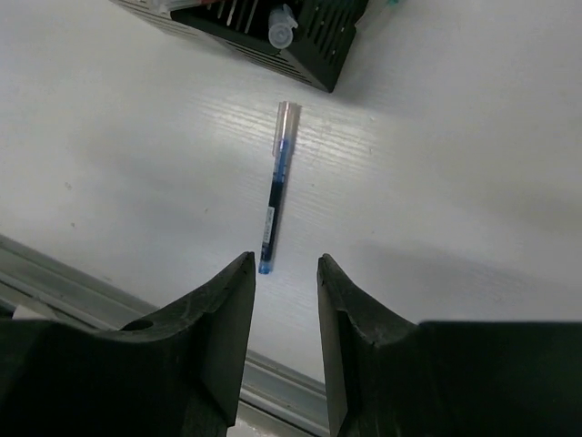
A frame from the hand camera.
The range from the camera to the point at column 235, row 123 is 30.1 cm.
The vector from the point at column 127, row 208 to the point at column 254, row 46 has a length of 23.2 cm.
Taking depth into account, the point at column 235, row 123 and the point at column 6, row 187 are 29.1 cm apart.
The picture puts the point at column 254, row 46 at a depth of 18.1 cm.
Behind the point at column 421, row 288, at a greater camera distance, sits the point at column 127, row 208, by 7.6 cm.
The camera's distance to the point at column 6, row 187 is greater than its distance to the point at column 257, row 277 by 8.3 cm.
